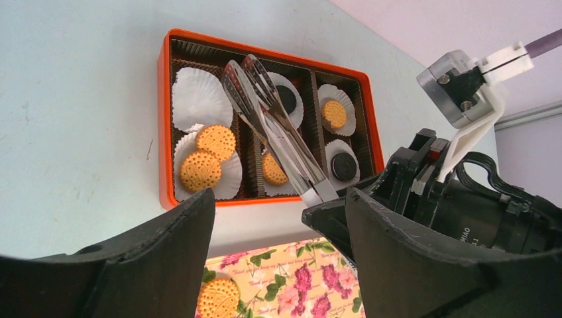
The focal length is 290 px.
Query: A vertical line sweeps across the photo from left to right. Which does it reach last, the golden cookie at (215, 140) or the dark cookie at (344, 165)?
Result: The dark cookie
Query: For someone facing the camera, would it be right to tell them the dark cookie at (344, 165) is on their left compared to the golden cookie at (215, 140)?
Result: Yes
